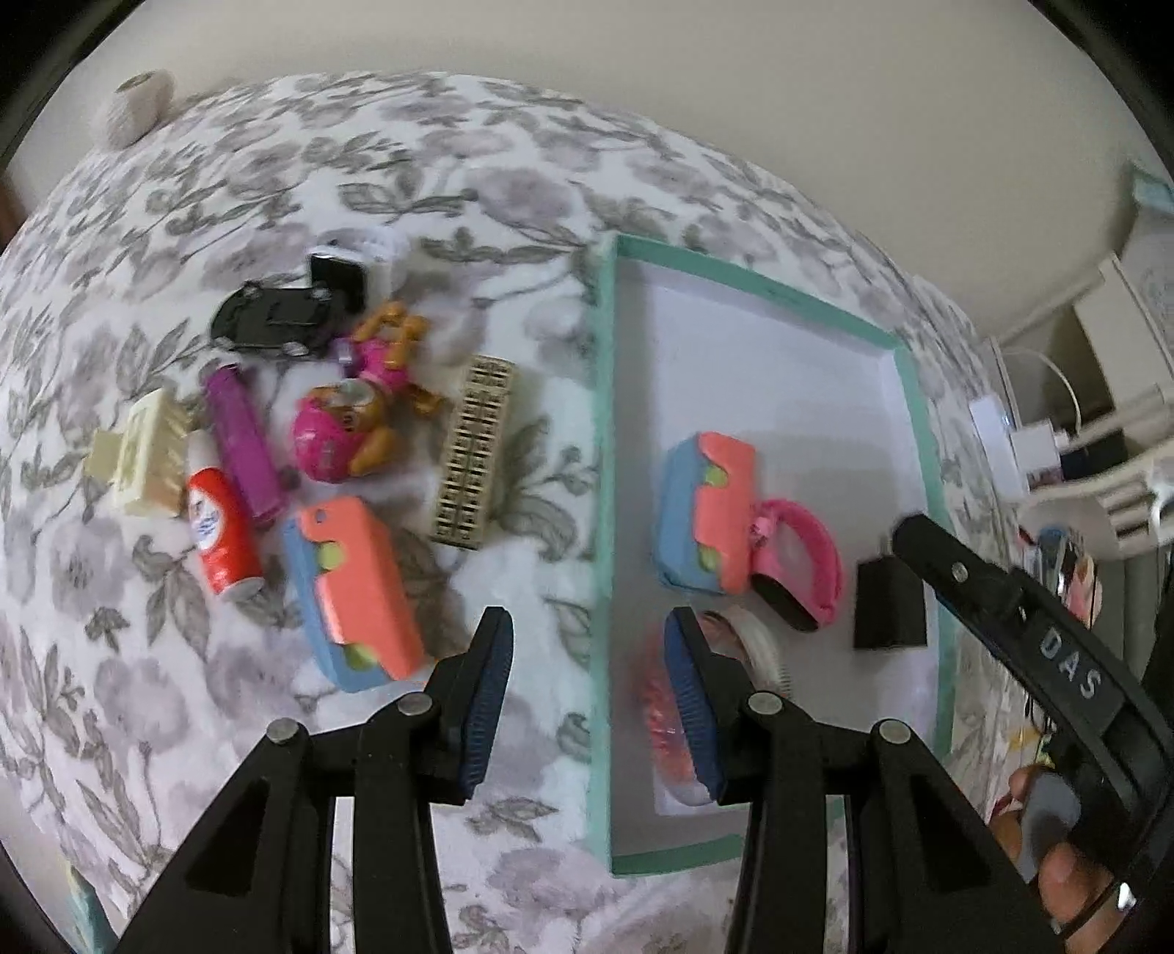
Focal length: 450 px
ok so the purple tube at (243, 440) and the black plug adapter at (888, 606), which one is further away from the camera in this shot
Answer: Looks like the black plug adapter.
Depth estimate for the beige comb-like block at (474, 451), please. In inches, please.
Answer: Close to 6.8in.
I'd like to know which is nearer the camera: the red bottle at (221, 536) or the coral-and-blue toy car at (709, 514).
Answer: The red bottle, it seems.
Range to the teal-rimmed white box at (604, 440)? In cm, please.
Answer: Estimated at 17.9cm.
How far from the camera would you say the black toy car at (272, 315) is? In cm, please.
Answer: About 15.2cm from the camera.
